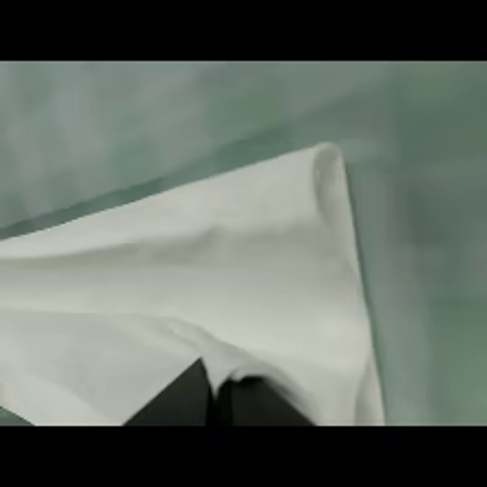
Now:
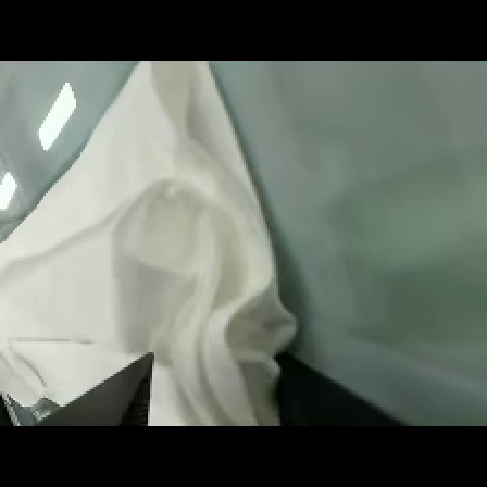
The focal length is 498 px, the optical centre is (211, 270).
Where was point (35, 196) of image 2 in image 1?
[60, 212]
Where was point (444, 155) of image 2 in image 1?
out of view
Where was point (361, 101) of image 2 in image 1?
out of view
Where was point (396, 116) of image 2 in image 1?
out of view
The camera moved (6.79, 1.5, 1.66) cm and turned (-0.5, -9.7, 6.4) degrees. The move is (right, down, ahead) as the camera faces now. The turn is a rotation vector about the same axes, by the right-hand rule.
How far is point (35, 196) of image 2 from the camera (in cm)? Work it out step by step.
Match in image 1: (60, 212)
Lens distortion: small
Corrected for the turn = (60, 212) rotated by (0.5, 9.7, -6.4) degrees = (143, 222)
Shift in x = 143 - 35 = 108 px
Pixels from centre = 143 - 211 = -68 px
Depth = (focal length * move right - pixels from centre * move ahead) / shift = (498 * 6.79 - (-68) * 1.66) / 108 = (3381.42 - (-112.88)) / 108 = 3494.3 / 108 = 32.4 cm
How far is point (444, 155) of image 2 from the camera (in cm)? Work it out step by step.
Match in image 1: out of view, so can't triangulate
Estimated depth: about 10.3 cm
